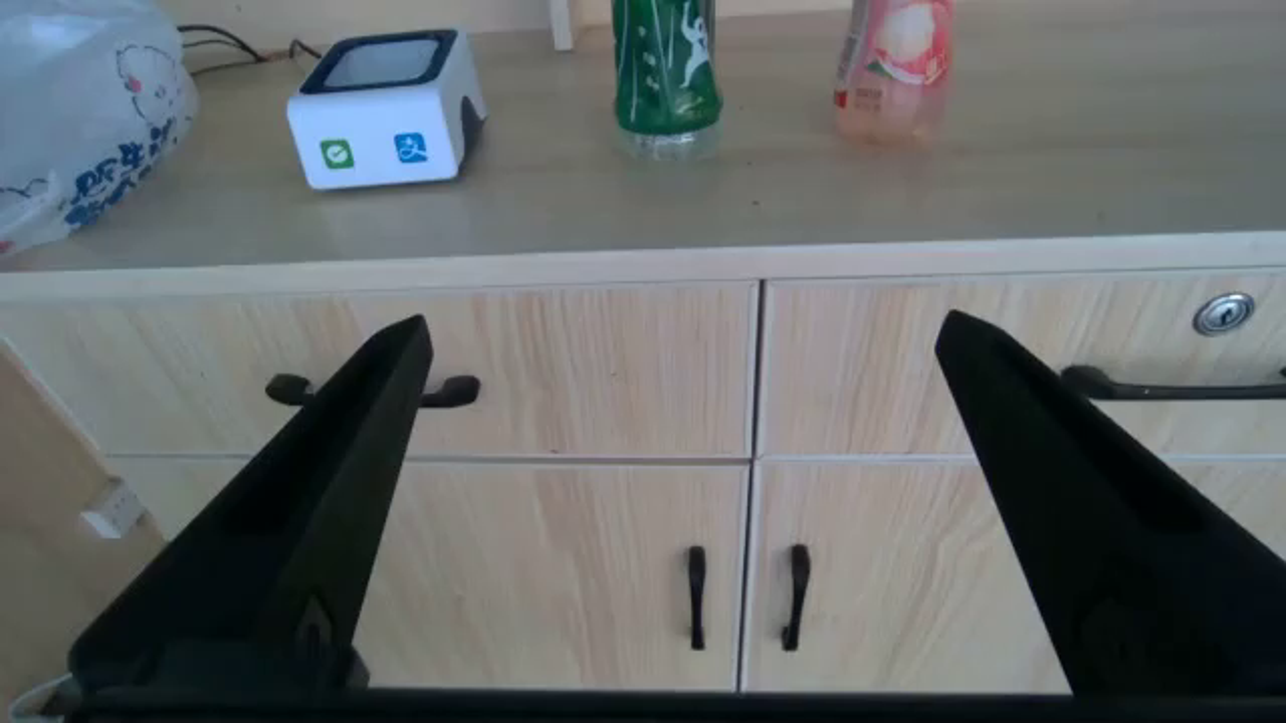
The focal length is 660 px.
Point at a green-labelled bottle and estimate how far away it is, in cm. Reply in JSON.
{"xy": [666, 69], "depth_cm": 37.8}
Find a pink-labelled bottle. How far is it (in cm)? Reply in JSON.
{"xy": [897, 69], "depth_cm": 38.8}
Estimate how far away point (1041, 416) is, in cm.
9.3
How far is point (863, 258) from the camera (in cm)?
34.1
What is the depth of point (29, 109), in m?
0.352
